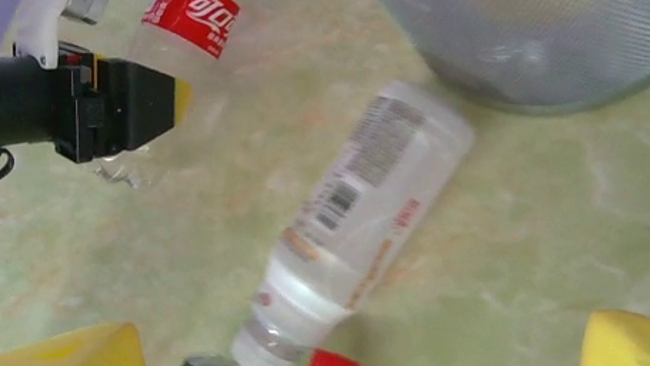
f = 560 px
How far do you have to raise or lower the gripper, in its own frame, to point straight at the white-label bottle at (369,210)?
Down by 108 mm.
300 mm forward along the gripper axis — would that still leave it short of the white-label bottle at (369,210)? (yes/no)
No.
